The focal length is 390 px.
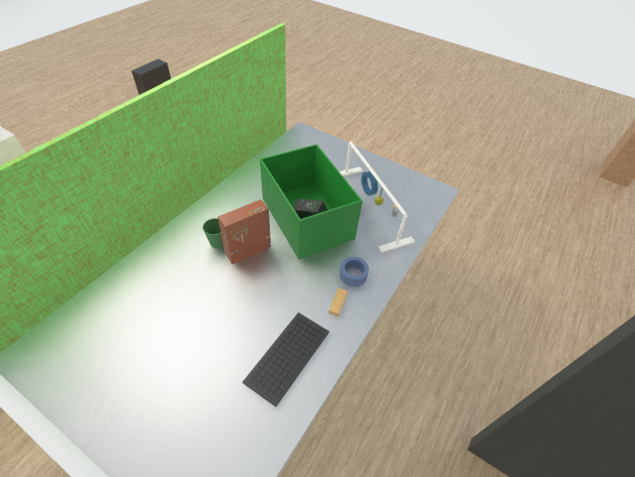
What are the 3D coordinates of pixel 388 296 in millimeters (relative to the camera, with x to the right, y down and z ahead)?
(264, 216, 1453)

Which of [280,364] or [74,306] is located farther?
[74,306]

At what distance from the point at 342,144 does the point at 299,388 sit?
1.29 m

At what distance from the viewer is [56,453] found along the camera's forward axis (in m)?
0.83

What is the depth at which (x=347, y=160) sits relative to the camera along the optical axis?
1.84m

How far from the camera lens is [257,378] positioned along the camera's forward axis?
1.21 metres

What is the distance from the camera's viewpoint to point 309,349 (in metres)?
1.28

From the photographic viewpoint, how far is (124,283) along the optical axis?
143.1 centimetres

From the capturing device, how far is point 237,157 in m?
2.01

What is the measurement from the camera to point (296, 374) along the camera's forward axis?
1226 mm

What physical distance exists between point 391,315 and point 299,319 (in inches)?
46.77

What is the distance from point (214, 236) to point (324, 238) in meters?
0.42

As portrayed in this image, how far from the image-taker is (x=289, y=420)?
45.22 inches

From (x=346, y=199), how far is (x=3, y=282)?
119.5cm

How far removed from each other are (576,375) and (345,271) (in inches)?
31.52

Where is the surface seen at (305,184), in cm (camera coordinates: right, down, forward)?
(-5.4, -25.0, 181.1)

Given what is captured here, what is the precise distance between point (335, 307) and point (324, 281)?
0.13 meters

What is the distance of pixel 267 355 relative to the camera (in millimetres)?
1261

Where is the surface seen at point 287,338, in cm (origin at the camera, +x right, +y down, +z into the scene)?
(-10.0, 33.4, 130.2)
